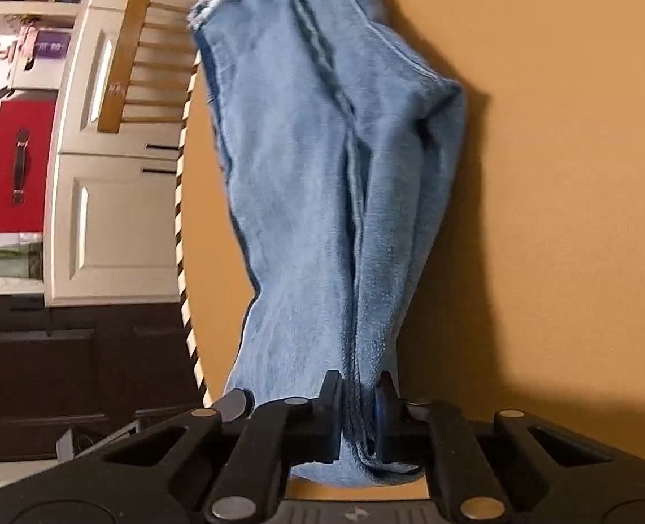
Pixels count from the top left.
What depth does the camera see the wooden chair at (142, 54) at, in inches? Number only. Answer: 37.0
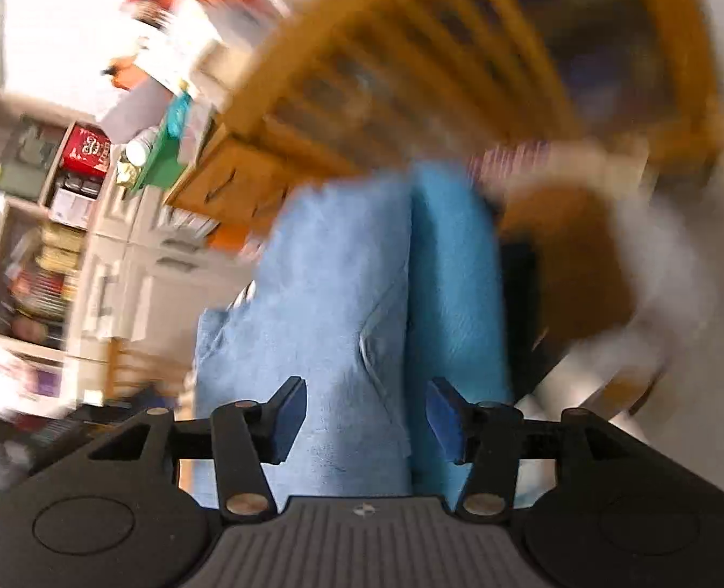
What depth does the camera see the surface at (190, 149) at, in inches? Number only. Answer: 29.6
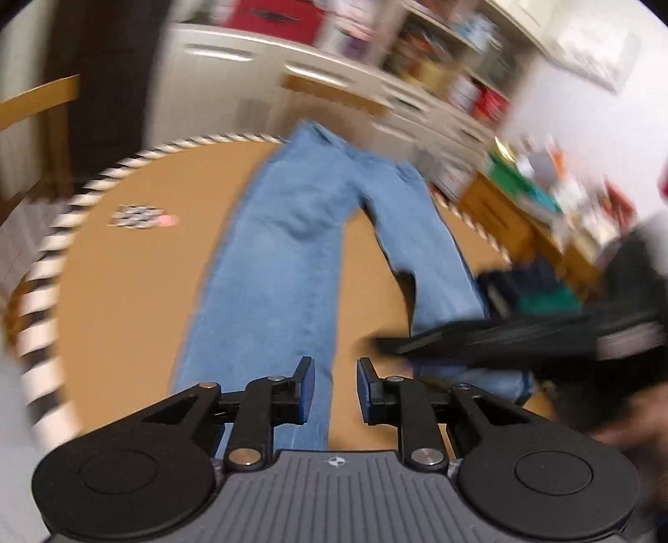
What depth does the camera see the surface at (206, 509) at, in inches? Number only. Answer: 1.6
